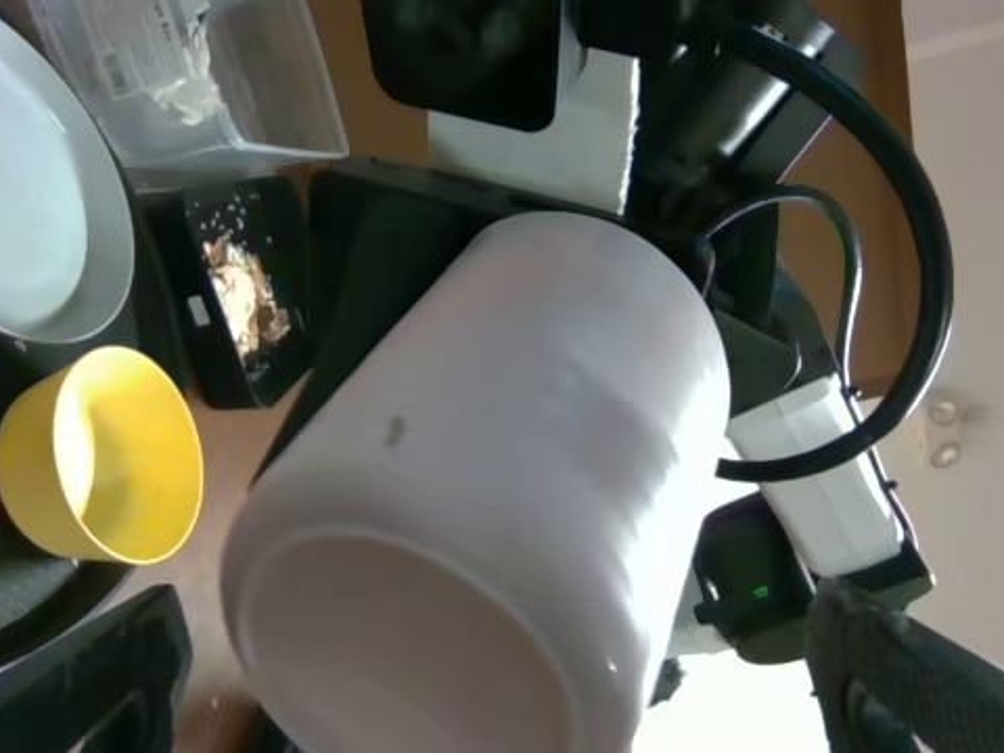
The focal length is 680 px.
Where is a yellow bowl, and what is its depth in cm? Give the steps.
Location: (97, 452)
Edges: (98, 350), (98, 559)
Apparent size = 559 - 350 = 209 px
Actual size ~ 11.1 cm
Depth = focal length * actual size / apparent size = 680 * 11.1 / 209 = 36.1 cm
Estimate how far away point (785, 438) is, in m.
0.299
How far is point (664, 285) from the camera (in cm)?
13.0
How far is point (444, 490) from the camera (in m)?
0.073
